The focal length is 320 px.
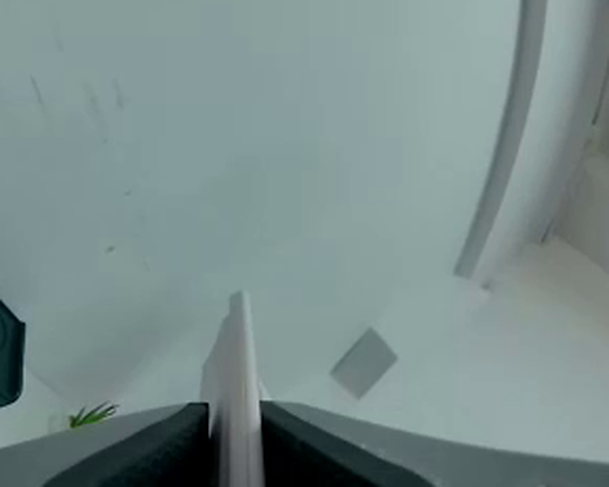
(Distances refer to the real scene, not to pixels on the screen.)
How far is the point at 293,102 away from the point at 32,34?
0.389m

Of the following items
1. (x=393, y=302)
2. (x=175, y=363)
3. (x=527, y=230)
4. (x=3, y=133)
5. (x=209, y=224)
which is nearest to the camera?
(x=3, y=133)

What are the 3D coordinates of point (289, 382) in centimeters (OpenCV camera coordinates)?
(-4.1, 50.3, 110.3)

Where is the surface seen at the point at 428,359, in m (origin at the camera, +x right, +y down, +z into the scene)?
(0.524, 0.472, 1.280)

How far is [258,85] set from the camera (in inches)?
17.75

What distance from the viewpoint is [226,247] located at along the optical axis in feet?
1.920

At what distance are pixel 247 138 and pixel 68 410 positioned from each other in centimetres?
69.6

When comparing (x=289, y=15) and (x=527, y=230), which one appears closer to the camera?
(x=289, y=15)

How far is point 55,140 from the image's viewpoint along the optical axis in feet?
1.042

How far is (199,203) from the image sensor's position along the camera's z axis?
500 mm

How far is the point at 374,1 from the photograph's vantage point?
0.482m

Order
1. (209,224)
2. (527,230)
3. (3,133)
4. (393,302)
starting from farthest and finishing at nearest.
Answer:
(527,230), (393,302), (209,224), (3,133)

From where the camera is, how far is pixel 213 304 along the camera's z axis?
0.651m

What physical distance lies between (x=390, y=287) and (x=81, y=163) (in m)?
0.993

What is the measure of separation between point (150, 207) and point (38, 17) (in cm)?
30.5

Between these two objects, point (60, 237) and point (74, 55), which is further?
point (60, 237)

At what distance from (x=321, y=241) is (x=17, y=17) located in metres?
0.679

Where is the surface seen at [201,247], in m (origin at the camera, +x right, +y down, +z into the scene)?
(-0.185, 0.008, 0.551)

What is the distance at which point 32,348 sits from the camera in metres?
0.438

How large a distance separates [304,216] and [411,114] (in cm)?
33.7

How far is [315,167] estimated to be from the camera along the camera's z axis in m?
0.607

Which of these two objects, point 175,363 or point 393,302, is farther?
point 393,302

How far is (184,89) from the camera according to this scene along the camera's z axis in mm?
389
